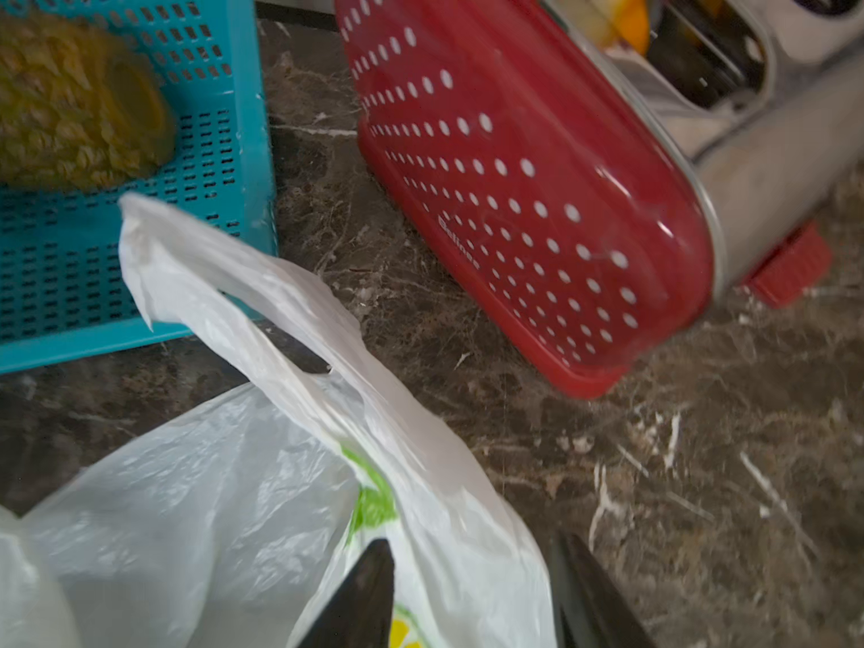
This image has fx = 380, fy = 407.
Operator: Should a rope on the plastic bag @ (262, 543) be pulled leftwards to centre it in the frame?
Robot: no
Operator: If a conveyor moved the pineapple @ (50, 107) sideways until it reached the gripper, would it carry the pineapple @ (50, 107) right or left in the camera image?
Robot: right
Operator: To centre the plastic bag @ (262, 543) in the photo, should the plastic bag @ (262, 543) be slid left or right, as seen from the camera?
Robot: right
